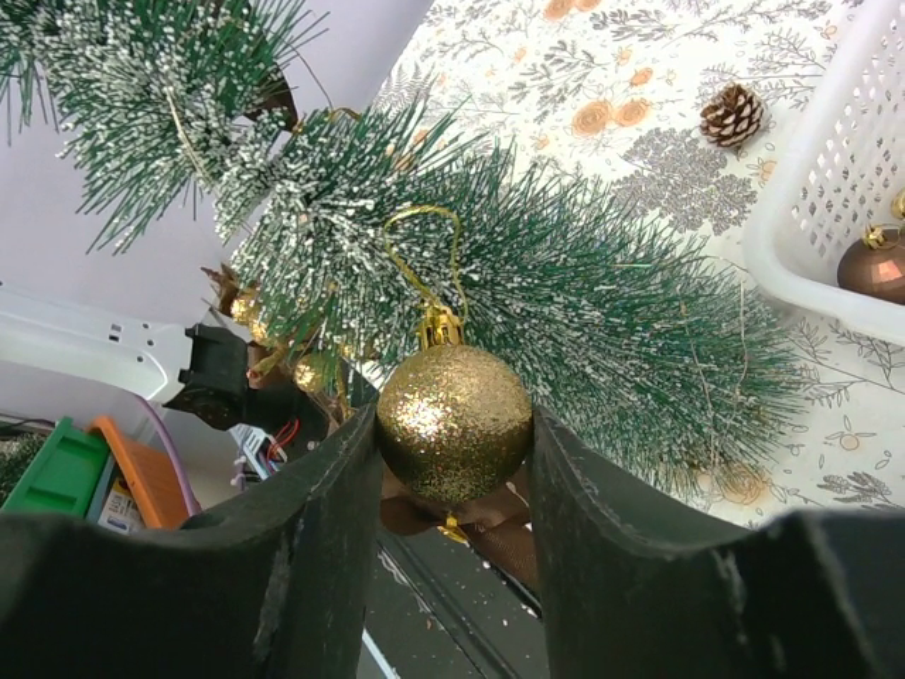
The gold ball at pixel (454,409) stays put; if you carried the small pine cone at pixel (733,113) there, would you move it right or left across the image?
Left.
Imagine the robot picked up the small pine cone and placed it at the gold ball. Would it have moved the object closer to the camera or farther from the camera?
Closer.
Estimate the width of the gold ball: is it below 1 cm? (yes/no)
No.
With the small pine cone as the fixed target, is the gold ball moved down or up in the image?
Up.
